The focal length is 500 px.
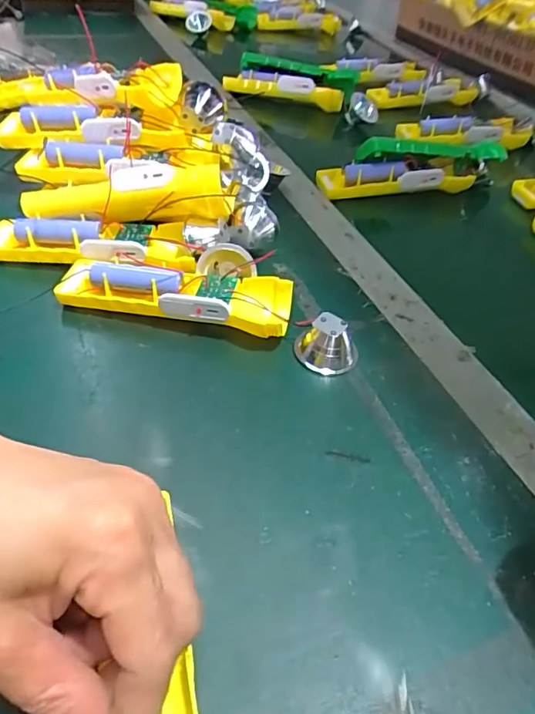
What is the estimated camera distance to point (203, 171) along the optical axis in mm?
373

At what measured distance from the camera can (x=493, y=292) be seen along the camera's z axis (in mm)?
631

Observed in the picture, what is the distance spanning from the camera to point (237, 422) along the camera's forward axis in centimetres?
30.8

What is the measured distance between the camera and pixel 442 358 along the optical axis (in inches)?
14.41

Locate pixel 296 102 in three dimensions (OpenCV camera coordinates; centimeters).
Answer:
(4.1, -35.9, 70.9)

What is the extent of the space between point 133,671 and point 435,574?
16.4 cm

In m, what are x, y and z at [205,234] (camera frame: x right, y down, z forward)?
(-0.048, -0.096, 0.390)

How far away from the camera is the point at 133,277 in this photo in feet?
1.164

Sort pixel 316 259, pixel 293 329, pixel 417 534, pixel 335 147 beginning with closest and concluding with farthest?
pixel 417 534
pixel 293 329
pixel 316 259
pixel 335 147

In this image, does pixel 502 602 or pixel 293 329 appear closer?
pixel 502 602

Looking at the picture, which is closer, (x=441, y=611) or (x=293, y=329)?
(x=441, y=611)

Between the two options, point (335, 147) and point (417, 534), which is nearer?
point (417, 534)

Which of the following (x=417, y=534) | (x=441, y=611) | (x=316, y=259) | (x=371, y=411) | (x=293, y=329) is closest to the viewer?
(x=441, y=611)

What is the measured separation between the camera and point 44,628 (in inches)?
6.10

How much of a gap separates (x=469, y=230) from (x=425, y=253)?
2.13 inches

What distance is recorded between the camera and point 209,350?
1.154 feet

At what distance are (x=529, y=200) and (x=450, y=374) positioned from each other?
316 mm

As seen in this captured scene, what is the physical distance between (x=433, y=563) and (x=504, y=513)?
5.5 cm

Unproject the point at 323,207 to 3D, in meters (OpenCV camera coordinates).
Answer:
(0.056, -0.149, 0.500)

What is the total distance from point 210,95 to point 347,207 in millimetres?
190

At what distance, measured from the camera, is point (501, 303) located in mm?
640

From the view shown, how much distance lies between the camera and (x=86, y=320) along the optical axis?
1.192 ft

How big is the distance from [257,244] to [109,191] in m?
0.122
